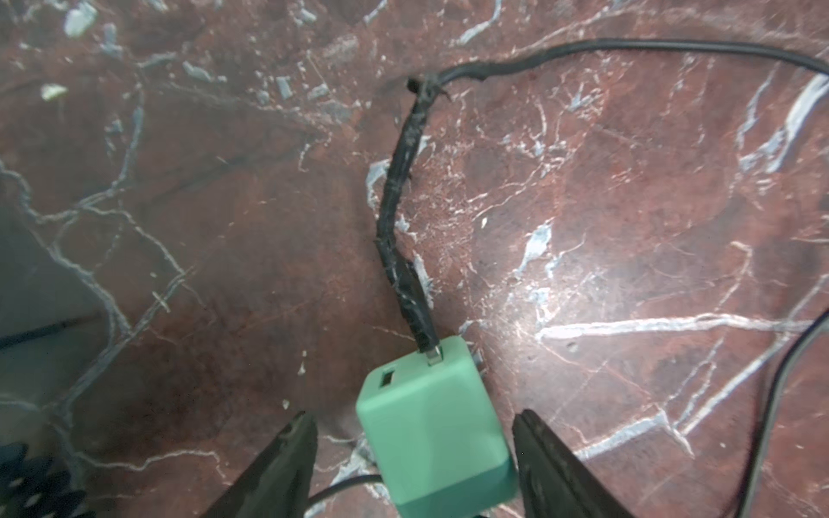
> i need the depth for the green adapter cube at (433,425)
The depth is 0.089 m.
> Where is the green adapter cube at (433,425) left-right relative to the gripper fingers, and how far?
Best guess: 0.006 m right.
